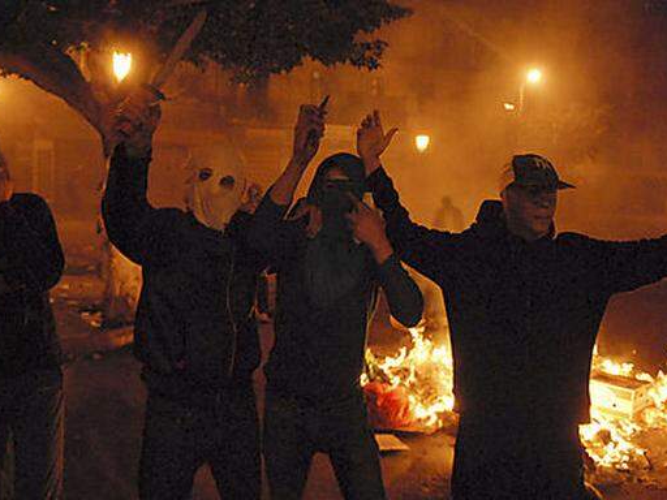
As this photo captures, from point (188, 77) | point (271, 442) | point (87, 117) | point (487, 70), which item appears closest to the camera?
point (271, 442)

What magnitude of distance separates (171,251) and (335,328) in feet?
2.93

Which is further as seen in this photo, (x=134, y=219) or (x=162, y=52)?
(x=162, y=52)

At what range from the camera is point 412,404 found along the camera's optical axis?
7154 millimetres

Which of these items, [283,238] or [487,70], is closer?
[283,238]

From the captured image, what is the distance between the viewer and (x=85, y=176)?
34342 millimetres

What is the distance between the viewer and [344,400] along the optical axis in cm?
351

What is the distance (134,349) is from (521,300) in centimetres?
185

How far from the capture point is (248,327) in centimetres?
354

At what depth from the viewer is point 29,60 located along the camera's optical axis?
10002 mm

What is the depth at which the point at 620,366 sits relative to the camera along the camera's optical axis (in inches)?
331

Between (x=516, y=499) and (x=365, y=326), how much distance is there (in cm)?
114

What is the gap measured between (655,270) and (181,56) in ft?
29.1

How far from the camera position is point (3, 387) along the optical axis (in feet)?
11.7

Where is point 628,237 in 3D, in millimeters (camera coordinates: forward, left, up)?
(31401, -13288, 557)

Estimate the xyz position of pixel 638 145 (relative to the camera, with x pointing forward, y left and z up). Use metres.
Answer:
(49.46, -21.67, 7.44)

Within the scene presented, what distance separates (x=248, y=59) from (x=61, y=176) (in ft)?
83.5

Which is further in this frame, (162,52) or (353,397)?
(162,52)

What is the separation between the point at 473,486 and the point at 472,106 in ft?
125

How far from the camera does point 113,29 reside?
32.6ft

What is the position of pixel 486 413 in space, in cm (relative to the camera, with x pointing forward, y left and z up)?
(301, -66, -71)

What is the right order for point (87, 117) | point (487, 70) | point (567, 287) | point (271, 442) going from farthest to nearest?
1. point (487, 70)
2. point (87, 117)
3. point (271, 442)
4. point (567, 287)

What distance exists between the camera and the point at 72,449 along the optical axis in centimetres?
624
